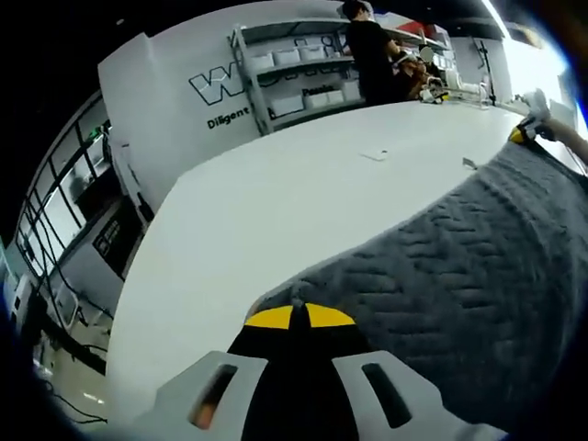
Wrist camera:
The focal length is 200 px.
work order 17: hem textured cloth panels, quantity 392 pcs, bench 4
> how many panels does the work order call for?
the work order calls for 392 pcs.
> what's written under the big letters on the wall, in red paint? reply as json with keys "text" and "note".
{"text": "diligent", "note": "the word is in dark lettering, not red"}
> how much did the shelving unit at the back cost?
can't tell from the photo
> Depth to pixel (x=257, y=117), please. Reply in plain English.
Relative to the camera, pixel (x=257, y=117) sits at a depth of 211.1 centimeters.
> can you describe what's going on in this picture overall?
a gripper is close to the camera at the edge of a textured piece of cloth spread on a big pale table, and another gripper is at the cloth's far corner. in the background there's a person in dark clothes near some shelves, plus a wall with lettering on it. the view is curved, like it's from a fisheye lens.
